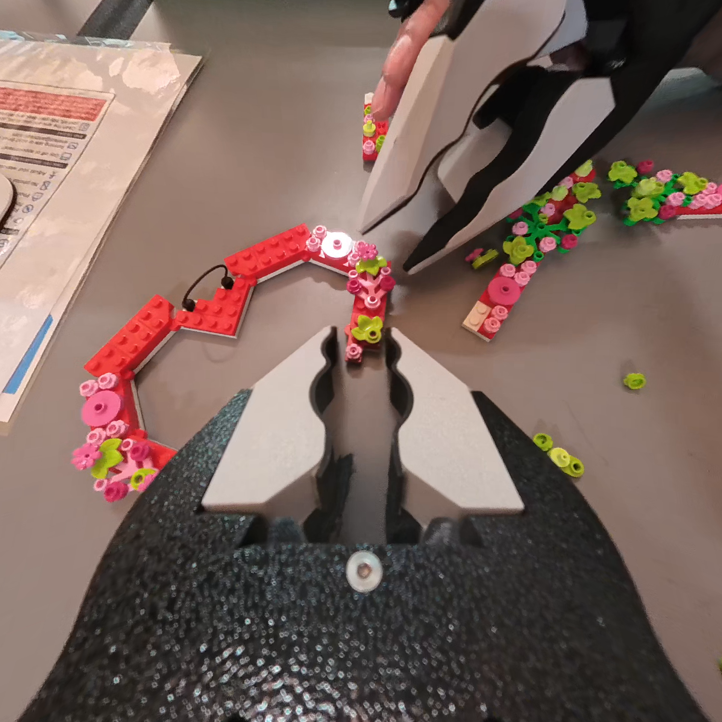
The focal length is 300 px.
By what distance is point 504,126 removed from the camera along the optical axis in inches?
5.59

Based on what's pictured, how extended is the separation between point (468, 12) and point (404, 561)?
14.5 cm

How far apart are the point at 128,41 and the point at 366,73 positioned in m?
0.197

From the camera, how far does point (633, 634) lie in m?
0.046

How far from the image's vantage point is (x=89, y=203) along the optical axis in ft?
0.626

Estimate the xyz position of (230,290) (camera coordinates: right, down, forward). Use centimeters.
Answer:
(-6.9, -3.7, 16.0)

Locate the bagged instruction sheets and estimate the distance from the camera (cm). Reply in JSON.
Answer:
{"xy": [58, 176], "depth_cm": 19.9}

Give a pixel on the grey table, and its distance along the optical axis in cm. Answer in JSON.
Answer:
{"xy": [508, 390], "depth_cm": 14.7}

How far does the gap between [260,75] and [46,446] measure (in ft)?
0.918

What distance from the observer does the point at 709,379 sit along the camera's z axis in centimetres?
14.5

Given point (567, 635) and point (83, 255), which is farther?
point (83, 255)

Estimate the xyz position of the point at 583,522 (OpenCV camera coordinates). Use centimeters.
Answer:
(4.4, 3.2, 6.0)

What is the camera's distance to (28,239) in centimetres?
18.3

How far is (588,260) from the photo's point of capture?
169 millimetres

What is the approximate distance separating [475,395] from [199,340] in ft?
0.457

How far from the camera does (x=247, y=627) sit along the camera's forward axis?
4.4 centimetres

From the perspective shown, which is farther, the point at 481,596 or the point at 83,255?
the point at 83,255

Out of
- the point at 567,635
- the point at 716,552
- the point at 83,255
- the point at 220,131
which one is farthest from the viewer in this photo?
the point at 220,131

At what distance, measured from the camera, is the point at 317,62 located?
0.233 meters
